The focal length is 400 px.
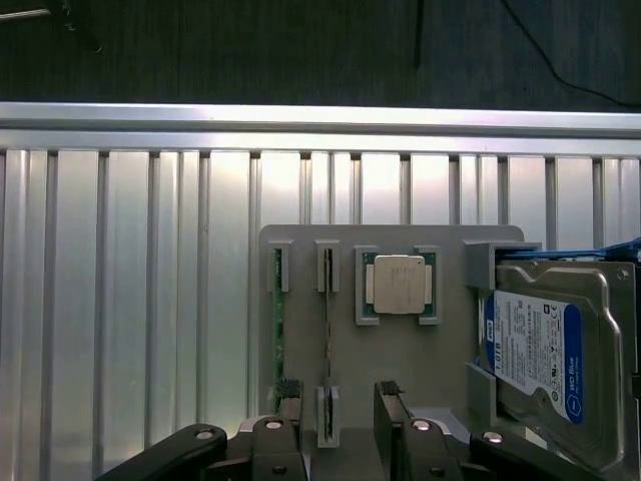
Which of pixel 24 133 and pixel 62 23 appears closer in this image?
pixel 24 133

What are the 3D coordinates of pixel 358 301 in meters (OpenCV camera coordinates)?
(0.028, 0.041, 0.291)

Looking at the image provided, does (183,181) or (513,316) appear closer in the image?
(513,316)

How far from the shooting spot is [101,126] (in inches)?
12.38

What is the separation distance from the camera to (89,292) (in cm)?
30.5

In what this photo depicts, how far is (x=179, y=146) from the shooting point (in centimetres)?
31.1

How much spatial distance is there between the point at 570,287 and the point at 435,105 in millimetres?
1113

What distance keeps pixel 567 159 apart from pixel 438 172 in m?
0.11

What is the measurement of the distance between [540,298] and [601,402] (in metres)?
0.06

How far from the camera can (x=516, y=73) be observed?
121.0 cm

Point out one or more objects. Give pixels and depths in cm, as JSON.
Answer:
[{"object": "flat grey holder block", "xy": [402, 371], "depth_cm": 30.2}]

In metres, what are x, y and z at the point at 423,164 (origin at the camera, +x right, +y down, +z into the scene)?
(0.083, -0.065, 0.317)

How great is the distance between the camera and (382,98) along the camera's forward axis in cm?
118.4

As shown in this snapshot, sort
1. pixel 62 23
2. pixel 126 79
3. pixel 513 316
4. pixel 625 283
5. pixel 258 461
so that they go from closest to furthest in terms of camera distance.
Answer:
1. pixel 258 461
2. pixel 625 283
3. pixel 513 316
4. pixel 62 23
5. pixel 126 79

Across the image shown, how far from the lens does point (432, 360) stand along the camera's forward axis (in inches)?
11.95

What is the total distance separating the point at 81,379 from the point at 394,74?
1159mm

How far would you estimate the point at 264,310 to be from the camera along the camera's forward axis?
30.5cm

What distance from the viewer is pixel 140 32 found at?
3.817ft
